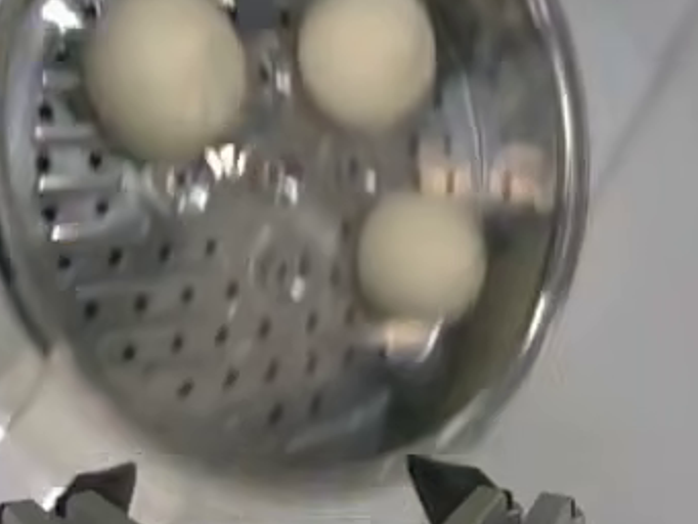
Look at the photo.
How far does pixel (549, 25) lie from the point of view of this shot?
The camera is 36.9cm from pixel (549, 25).

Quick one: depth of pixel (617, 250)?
62.6cm or so.

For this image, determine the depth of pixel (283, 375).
It's about 36.5cm away.

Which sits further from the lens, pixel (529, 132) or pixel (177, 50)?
Pixel (529, 132) lies farther out.

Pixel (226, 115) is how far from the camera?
Roughly 30.9cm.

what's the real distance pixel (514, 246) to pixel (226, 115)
About 16.6cm.

